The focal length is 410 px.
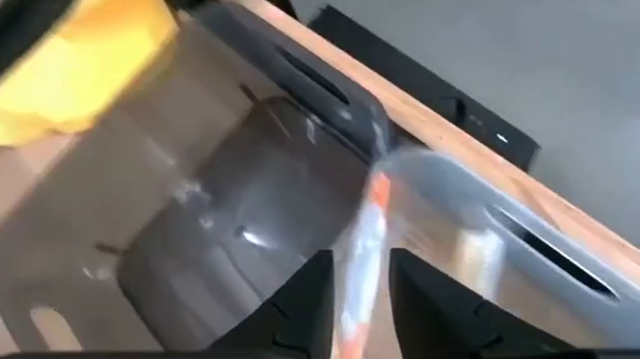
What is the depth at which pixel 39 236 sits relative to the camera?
309 mm

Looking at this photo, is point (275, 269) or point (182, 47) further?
point (182, 47)

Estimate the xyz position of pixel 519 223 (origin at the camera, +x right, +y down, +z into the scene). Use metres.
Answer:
(0.075, 0.017, 0.149)

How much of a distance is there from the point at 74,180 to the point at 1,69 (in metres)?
0.14

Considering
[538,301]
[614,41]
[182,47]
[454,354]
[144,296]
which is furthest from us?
[182,47]

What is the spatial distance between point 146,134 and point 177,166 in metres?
0.04

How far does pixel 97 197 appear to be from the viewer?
0.30m

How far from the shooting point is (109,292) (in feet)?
0.90

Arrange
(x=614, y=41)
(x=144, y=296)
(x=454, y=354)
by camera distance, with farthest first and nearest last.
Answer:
(x=144, y=296)
(x=614, y=41)
(x=454, y=354)

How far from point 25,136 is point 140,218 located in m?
0.15

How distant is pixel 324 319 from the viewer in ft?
0.25

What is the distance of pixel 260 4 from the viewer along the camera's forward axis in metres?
0.30

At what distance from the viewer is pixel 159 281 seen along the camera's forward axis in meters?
0.27

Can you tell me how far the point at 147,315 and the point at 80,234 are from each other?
89mm

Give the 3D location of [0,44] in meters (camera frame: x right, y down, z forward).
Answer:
(-0.289, -0.122, 0.372)

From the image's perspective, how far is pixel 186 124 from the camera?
0.982ft

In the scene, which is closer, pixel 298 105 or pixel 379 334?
pixel 379 334

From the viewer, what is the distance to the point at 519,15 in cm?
25.6

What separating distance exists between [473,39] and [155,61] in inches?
9.47

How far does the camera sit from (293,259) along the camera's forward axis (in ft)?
0.79

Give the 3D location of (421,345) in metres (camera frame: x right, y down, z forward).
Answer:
(0.020, 0.033, 0.078)

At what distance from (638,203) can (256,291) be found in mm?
212

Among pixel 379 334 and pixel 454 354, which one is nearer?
pixel 454 354
